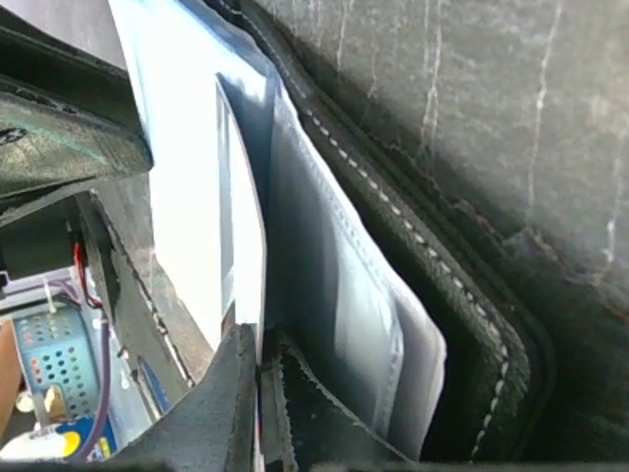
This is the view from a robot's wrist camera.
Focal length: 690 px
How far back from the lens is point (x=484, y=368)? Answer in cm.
It's roughly 8.5 centimeters from the lens.

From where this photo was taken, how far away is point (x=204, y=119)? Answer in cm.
The depth is 15.1 centimeters.

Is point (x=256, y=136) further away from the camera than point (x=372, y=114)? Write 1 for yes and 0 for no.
1

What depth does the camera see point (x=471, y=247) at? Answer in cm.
I'd estimate 9.1 centimeters.

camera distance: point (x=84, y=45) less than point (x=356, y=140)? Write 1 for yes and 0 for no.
0

